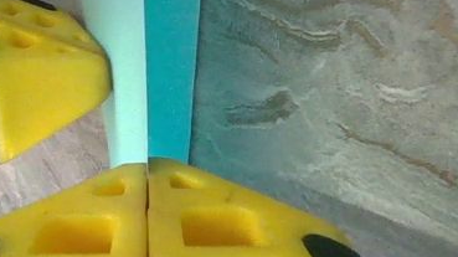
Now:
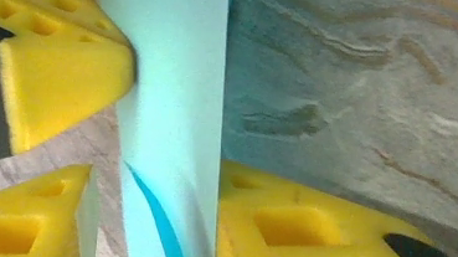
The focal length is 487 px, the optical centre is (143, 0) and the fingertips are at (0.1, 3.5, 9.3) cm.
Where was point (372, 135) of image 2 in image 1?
[335, 111]
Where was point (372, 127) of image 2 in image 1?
[334, 103]
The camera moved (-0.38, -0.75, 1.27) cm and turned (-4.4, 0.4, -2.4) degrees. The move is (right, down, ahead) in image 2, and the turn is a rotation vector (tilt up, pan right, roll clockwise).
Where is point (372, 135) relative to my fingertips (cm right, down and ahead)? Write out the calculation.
Same point in image 1: (335, 111)
Lens distortion: small
Corrected for the turn = (335, 111) rotated by (4.4, -0.4, 2.4) degrees = (324, 80)
Disparity in y = 80 - 135 = -55 px
Pixels from centre = 80 - 0 = 80 px
Depth = (focal length × move down - pixels from centre × move ahead) / disparity = (487 × (-0.75) - 80 × 1.27) / (-55) = (-365.25 - 101.6) / (-55) = -466.85 / (-55) = 8.5 cm
Right of the camera = (x - centre x) × depth / focal length = (372 - 143) × 8.5 / 487 = 4.0 cm
Down from the camera = (y - centre y) × depth / focal length = (135 - 0) × 8.5 / 487 = 2.4 cm
Offset = (right, down, depth) - fingertips = (4.0, 2.4, 8.5) - (0.1, 3.5, 9.3) = (3.9, -1.1, -0.8) cm
Between the fingers? maybe
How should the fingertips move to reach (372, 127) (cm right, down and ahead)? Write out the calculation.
Same point in image 1: (334, 103)
Lens distortion: small
Corrected for the turn = (334, 103) rotated by (4.4, -0.4, 2.4) degrees = (324, 72)
Disparity in y = 72 - 127 = -55 px
Pixels from centre = 72 - 0 = 72 px
Depth = (focal length × move down - pixels from centre × move ahead) / disparity = (487 × (-0.75) - 72 × 1.27) / (-55) = (-365.25 - 91.44) / (-55) = -456.69 / (-55) = 8.3 cm
Right of the camera = (x - centre x) × depth / focal length = (372 - 143) × 8.3 / 487 = 3.9 cm
Down from the camera = (y - centre y) × depth / focal length = (127 - 0) × 8.3 / 487 = 2.2 cm
Offset = (right, down, depth) - fingertips = (3.9, 2.2, 8.3) - (0.1, 3.5, 9.3) = (3.8, -1.3, -1.0) cm
Between the fingers? maybe
